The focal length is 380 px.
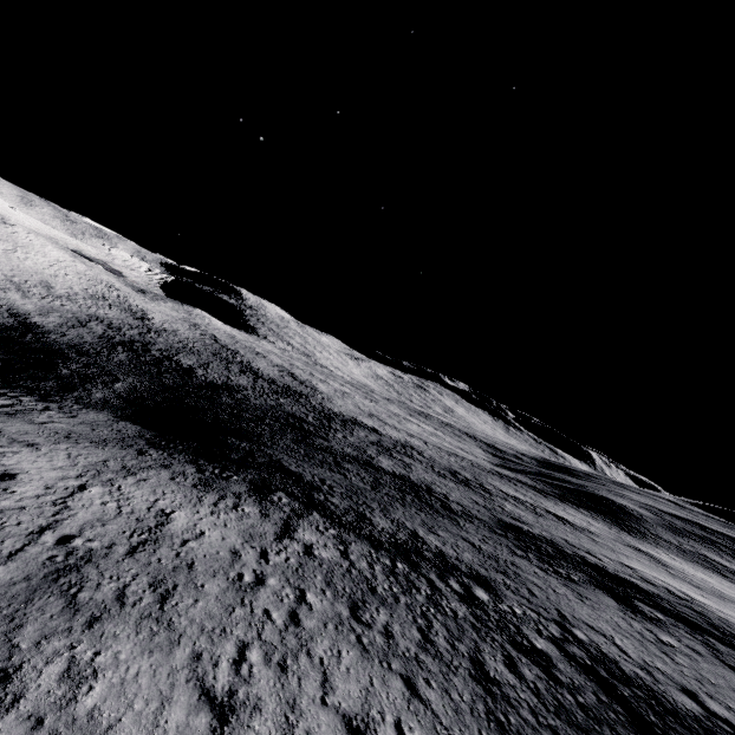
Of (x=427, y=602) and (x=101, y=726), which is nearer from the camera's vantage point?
(x=101, y=726)

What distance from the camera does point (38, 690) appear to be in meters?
7.36

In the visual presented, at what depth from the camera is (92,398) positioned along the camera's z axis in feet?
133

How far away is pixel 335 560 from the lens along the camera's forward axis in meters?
17.7

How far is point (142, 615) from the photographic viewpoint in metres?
10.3

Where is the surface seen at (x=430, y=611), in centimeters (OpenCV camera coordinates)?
(264, 1023, 1585)

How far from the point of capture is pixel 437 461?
197 ft

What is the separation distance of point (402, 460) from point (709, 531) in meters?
76.8

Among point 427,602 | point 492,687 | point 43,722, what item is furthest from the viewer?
point 427,602

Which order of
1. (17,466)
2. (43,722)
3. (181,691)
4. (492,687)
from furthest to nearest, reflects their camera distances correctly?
1. (17,466)
2. (492,687)
3. (181,691)
4. (43,722)

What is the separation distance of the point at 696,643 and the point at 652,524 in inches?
2343

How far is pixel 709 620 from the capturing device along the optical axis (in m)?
24.7

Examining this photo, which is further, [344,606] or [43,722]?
[344,606]

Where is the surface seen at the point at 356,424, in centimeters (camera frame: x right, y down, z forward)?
(-205, 1073, 6964)

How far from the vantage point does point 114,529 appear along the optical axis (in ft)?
46.9

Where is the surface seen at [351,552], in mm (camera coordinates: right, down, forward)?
(-806, 9436, 19251)

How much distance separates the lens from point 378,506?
28993 millimetres

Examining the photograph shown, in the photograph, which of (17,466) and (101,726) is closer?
(101,726)

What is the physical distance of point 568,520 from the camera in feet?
160

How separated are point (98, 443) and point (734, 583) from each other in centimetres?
7318

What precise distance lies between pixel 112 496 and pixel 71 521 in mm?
3584

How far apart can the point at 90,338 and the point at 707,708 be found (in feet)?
262

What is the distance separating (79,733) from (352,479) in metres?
28.3
